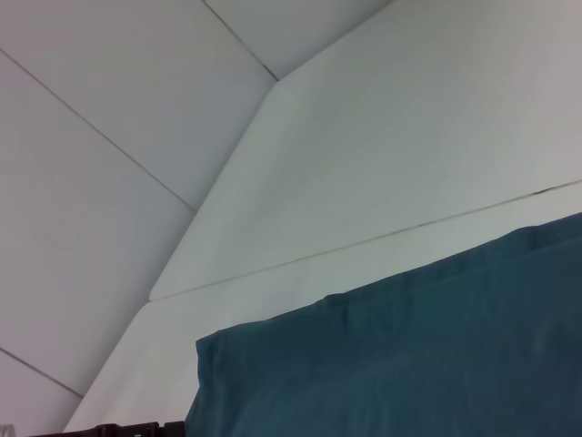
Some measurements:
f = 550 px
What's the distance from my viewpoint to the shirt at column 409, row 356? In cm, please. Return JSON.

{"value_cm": 41}

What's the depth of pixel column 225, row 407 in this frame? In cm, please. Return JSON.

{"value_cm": 54}

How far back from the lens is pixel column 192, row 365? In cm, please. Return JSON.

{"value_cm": 66}

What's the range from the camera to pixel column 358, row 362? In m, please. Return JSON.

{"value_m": 0.45}

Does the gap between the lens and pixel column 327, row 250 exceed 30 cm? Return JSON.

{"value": true}

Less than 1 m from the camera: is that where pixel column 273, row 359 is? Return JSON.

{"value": true}

